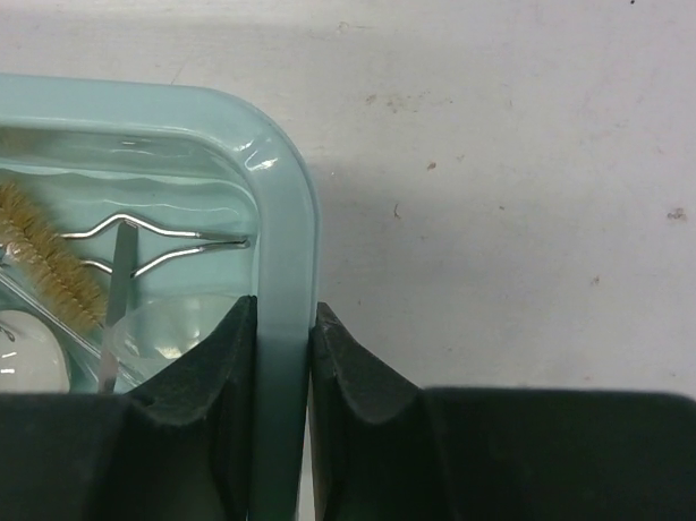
**The gripper needs to line up with the tan-bristled brush seen at <10, 214>; what side-to-side move does that take? Round it.**
5 inches left

**How far is it, along the gripper's heading, from the fingertips to the tan-bristled brush seen at <10, 214>? Round it.**
about 4 inches

